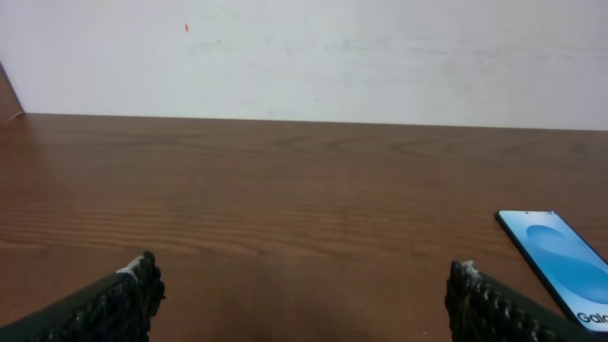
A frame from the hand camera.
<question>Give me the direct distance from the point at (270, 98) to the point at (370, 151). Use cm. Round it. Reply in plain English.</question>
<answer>The distance from the point at (270, 98) to the point at (370, 151) is 22 centimetres.</answer>
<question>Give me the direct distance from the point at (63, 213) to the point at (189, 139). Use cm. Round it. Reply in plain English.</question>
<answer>The distance from the point at (63, 213) to the point at (189, 139) is 22 centimetres.</answer>
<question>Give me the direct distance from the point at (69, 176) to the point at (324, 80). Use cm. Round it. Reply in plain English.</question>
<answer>The distance from the point at (69, 176) to the point at (324, 80) is 43 centimetres.</answer>
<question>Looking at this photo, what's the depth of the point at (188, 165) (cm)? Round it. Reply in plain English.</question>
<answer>Along the camera's viewing axis, the point at (188, 165) is 46 centimetres out.</answer>
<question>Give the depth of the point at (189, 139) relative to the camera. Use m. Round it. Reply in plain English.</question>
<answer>Seen from the camera, the point at (189, 139) lies at a depth of 0.54 metres.</answer>
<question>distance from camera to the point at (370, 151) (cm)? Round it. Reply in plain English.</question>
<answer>Seen from the camera, the point at (370, 151) lies at a depth of 52 centimetres.</answer>
